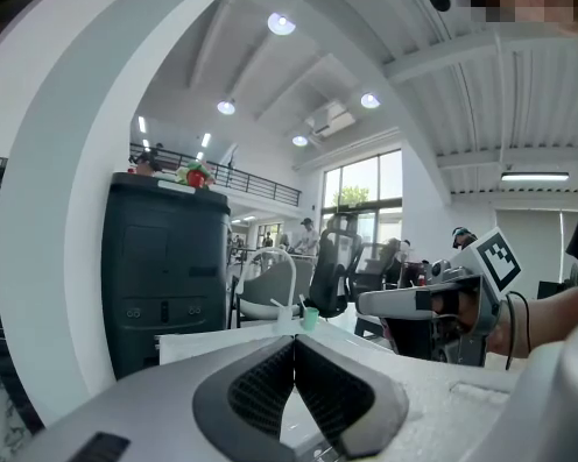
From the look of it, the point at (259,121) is 608 cm from the camera.
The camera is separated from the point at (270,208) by 739 cm.
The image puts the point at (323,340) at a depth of 65 cm.
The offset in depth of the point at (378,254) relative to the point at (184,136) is -335 cm.
